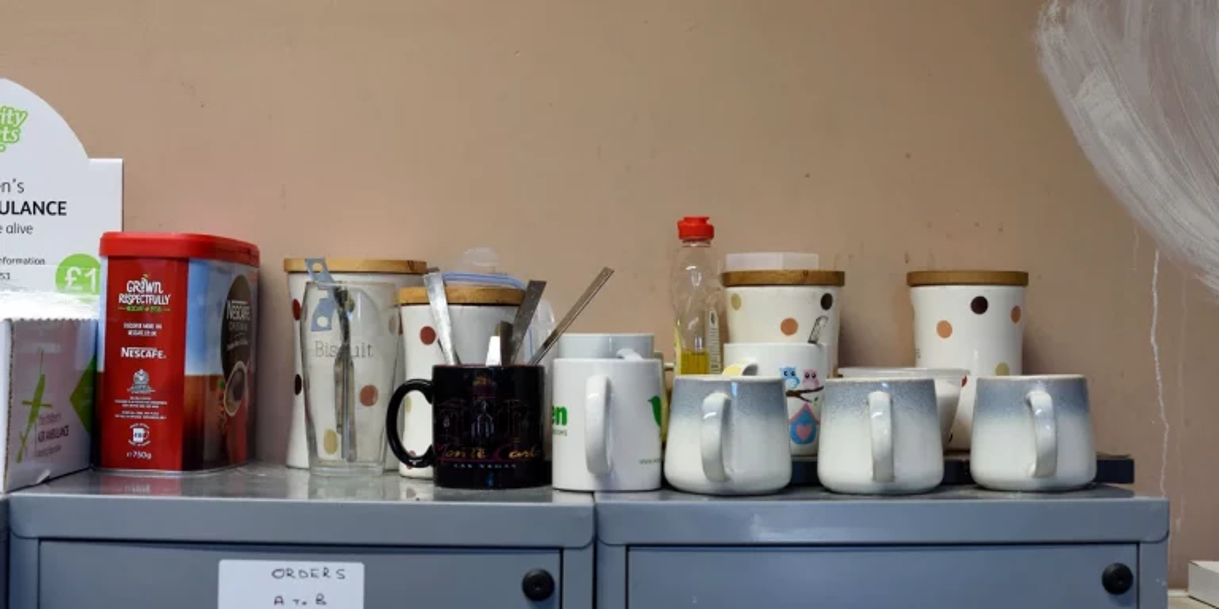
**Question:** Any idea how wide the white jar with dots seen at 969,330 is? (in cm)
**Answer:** 9.0 centimetres

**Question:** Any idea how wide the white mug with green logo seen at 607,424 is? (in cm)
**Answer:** 7.9 centimetres

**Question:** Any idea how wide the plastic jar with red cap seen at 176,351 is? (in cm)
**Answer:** 12.3 centimetres

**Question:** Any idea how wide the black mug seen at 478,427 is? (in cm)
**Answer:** 9.2 centimetres

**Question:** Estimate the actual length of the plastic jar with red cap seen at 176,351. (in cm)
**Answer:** 19.2 centimetres

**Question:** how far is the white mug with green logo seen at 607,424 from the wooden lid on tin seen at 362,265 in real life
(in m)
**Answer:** 0.289 metres

